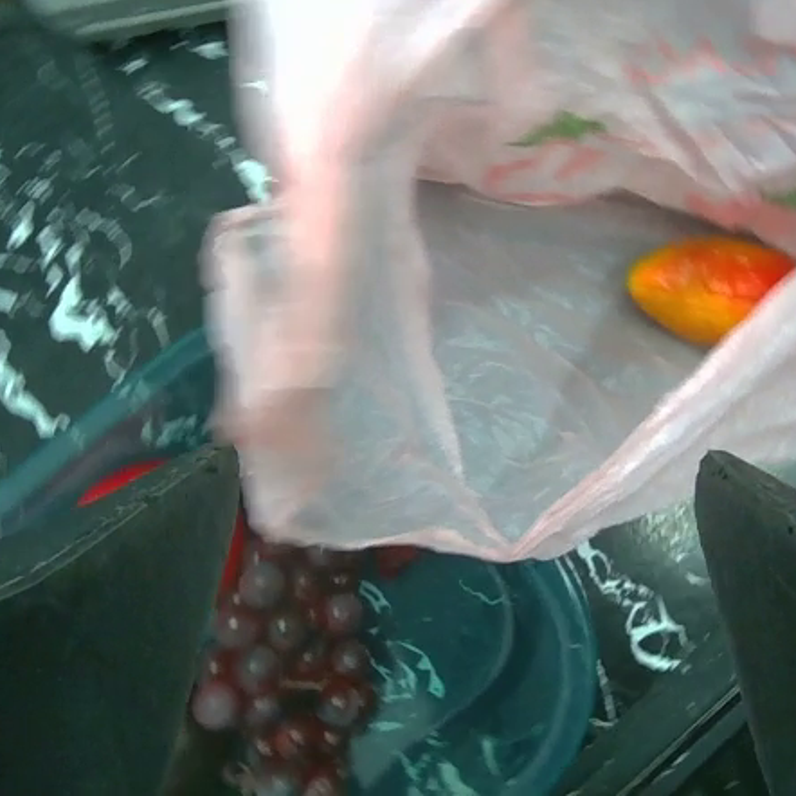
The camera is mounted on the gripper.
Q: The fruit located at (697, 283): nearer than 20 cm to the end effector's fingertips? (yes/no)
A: no
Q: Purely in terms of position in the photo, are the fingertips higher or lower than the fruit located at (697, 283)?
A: lower
